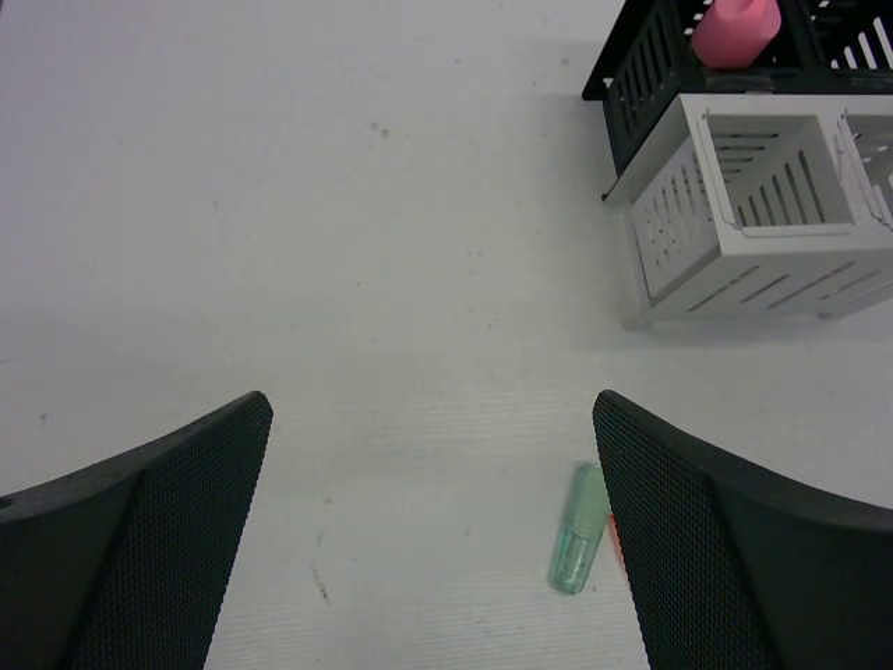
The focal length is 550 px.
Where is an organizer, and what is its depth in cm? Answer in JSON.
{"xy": [755, 198], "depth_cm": 38.3}
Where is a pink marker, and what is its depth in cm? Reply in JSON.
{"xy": [736, 28], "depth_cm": 31.6}
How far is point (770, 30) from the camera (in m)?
0.32
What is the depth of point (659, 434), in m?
0.11
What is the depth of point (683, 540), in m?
0.09
